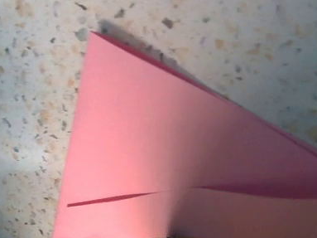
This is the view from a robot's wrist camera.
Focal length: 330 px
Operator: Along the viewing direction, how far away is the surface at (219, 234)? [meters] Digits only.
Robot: 0.081
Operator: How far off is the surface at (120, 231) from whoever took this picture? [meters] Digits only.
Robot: 0.102
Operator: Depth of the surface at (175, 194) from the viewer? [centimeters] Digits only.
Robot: 8.5
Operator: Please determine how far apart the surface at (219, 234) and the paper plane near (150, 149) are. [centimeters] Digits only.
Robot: 2.8
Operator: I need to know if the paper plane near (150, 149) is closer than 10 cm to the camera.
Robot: Yes.
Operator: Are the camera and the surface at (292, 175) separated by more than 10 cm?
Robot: No.
